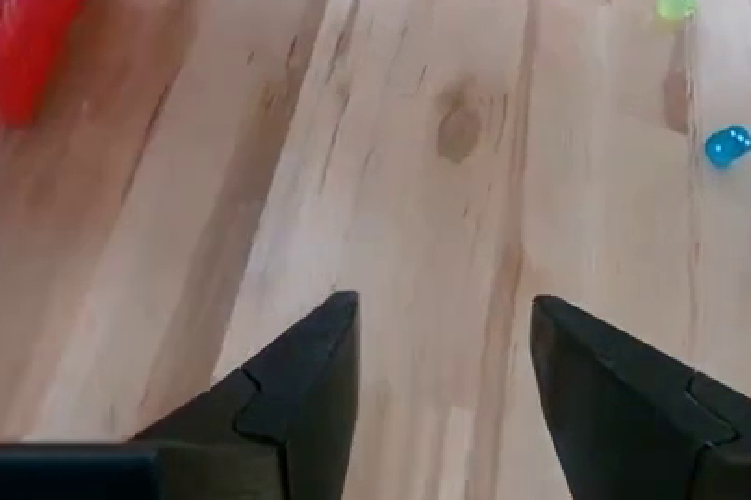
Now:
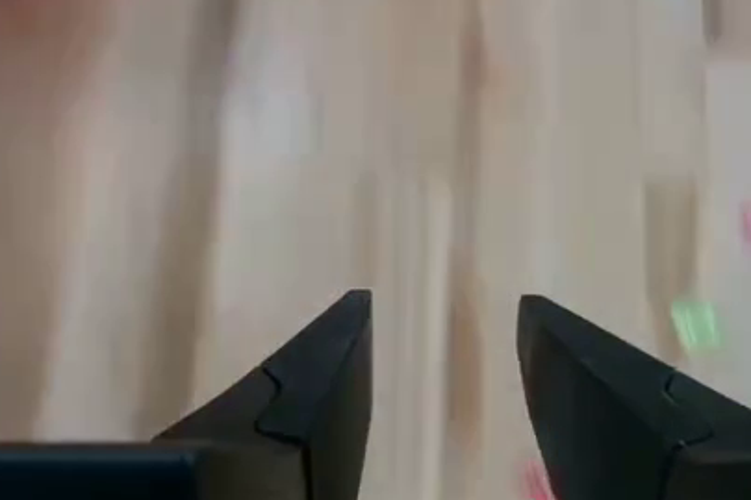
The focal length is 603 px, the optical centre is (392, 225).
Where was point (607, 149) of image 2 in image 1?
hidden
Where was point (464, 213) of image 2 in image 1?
[481, 437]
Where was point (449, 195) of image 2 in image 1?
[465, 413]
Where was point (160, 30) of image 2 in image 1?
[175, 206]
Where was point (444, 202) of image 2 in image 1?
[458, 422]
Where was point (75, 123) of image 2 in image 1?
[64, 296]
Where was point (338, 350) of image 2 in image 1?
on the gripper
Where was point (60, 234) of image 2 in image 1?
[16, 420]
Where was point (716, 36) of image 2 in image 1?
out of view
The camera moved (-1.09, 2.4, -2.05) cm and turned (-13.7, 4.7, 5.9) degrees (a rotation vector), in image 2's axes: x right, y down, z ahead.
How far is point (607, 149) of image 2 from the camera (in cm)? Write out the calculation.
Same point in image 1: hidden, so can't triangulate
Estimated depth ≈ 26.7 cm
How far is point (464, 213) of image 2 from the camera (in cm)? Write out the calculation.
Same point in image 1: (481, 437)
Lens distortion: small
With the camera's turn undone = (481, 437) rotated by (13.7, -4.7, -5.9) degrees = (440, 277)
Shift in y = 277 − 213 = 64 px
Pixels from centre = 277 − 225 = 52 px
Depth = (focal length × move down − pixels from centre × move ahead) ÷ shift = (603 × 2.4 − 52 × (-2.05)) ÷ 64 = (1447.2 − (-106.6)) ÷ 64 = 1553.8 ÷ 64 = 24.3 cm
